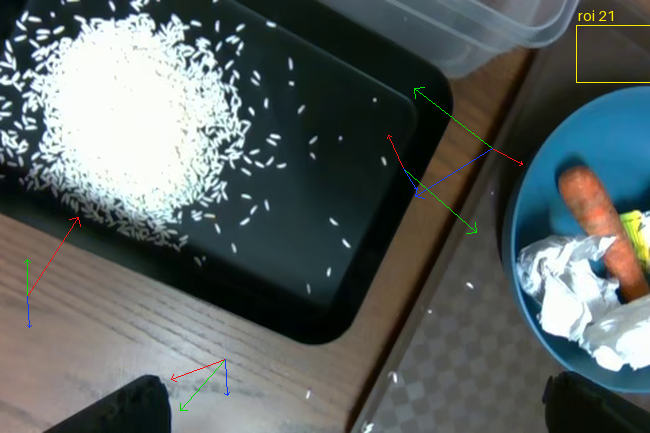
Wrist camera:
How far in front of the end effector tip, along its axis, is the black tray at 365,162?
226 millimetres ahead.

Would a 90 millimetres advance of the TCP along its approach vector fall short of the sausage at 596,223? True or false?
True

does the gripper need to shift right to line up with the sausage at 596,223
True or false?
True

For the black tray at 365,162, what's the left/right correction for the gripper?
It comes to 8 millimetres right.

